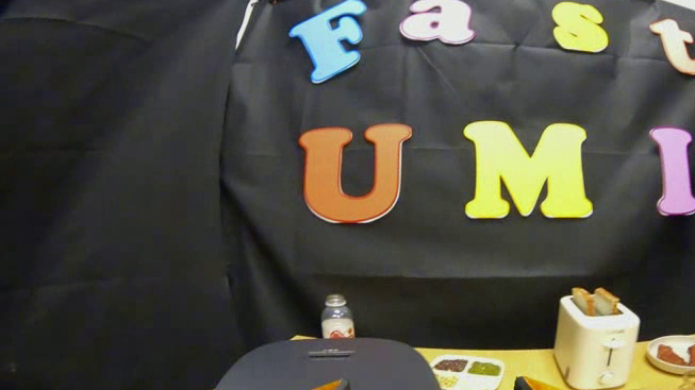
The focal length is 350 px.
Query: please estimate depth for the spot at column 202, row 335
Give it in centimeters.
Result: About 83.2 centimeters.
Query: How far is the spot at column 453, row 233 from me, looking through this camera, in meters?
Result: About 0.826 meters.
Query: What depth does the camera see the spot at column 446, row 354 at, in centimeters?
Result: About 65.8 centimeters.
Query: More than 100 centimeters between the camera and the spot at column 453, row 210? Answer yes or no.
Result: No.
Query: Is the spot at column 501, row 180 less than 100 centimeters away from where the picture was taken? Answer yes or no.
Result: Yes.
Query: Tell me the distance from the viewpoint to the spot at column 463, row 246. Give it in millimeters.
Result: About 814 millimeters.
